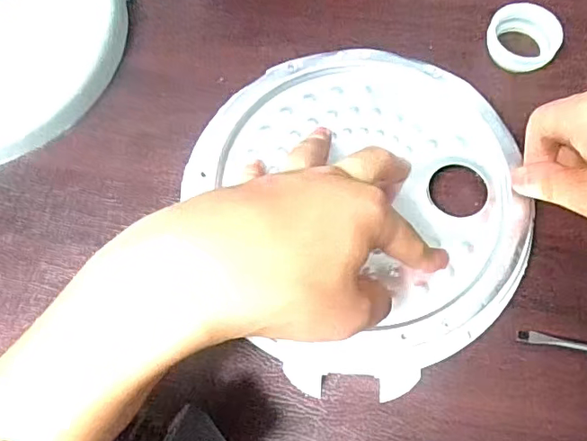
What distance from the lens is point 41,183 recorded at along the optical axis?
323 mm

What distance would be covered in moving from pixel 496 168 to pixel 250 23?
19.1 cm

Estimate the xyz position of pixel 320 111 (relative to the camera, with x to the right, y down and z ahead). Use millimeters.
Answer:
(17, -67, 319)

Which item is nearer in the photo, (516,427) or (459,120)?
(516,427)

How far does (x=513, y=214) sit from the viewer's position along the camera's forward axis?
285 mm

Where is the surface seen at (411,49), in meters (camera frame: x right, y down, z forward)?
(0.080, -0.116, 0.352)

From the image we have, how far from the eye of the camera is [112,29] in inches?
13.68

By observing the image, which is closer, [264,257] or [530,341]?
[264,257]

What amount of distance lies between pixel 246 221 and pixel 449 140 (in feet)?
0.572

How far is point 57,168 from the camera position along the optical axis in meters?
0.326

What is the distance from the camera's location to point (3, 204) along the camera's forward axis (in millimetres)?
319

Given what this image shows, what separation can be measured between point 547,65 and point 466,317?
0.188 metres

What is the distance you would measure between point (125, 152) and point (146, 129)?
20mm

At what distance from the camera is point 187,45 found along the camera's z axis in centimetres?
36.0

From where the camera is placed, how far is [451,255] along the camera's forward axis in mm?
280

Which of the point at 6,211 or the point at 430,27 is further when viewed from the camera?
the point at 430,27

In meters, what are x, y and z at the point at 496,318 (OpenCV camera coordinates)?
(0.110, 0.053, 0.278)

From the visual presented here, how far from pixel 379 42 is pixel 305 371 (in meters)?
0.222

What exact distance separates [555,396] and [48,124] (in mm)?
332

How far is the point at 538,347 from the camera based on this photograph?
0.894ft

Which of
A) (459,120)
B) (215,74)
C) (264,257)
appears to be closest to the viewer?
(264,257)

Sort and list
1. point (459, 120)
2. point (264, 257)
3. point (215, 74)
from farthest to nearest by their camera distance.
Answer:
point (215, 74), point (459, 120), point (264, 257)

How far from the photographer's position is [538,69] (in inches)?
13.37
